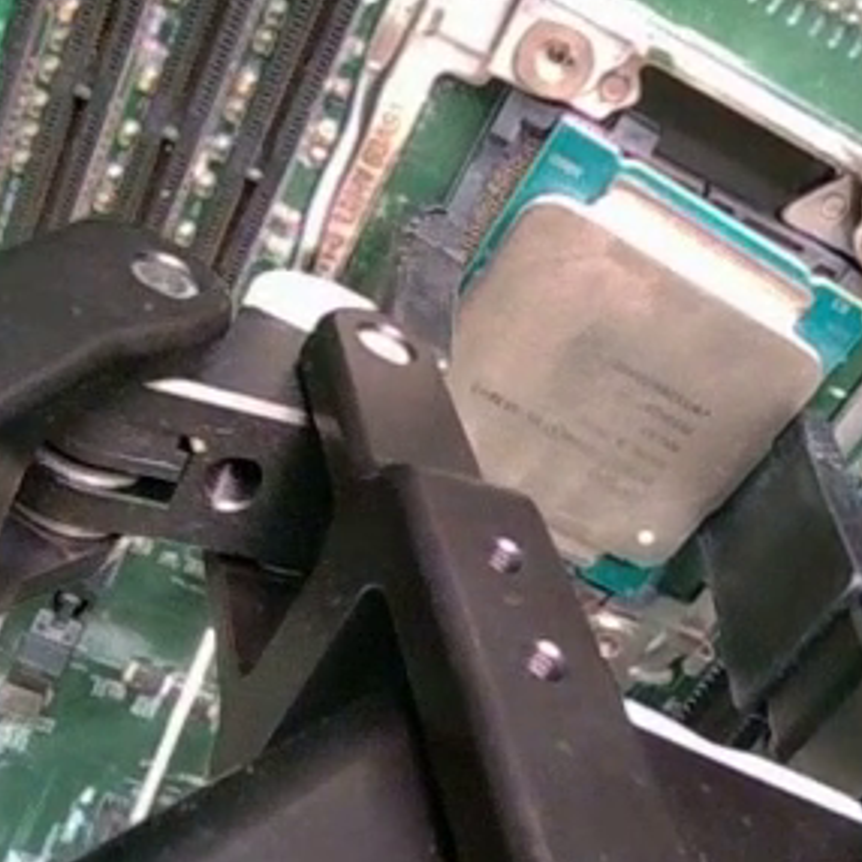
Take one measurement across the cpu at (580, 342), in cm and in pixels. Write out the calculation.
Real size ≈ 4.4 cm
Edges: (465, 268), (762, 459)
Apparent size = √((762 - 465)² + (459 - 268)²) = 353 px
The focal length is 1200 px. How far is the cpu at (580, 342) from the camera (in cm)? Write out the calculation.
Depth = focal length × real size / apparent size = 1200 × 4.4 / 353 = 15.0 cm
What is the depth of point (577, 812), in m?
0.066
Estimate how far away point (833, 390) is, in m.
0.156
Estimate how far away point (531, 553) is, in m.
0.086
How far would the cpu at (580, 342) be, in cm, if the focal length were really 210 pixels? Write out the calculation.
Depth = focal length × real size / apparent size = 210 × 4.4 / 353 = 2.6 cm
